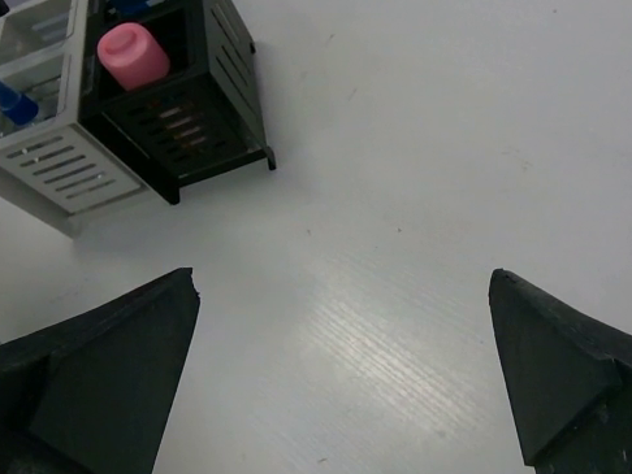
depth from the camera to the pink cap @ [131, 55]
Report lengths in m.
Looking through the camera, the pink cap @ [131, 55] is about 0.37 metres away.
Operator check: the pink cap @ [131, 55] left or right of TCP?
Measured against the claw, the pink cap @ [131, 55] lies left.
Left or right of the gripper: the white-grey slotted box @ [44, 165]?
The lateral correction needed for the white-grey slotted box is to the left.
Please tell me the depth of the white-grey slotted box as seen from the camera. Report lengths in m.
The camera is separated from the white-grey slotted box by 0.41 metres.
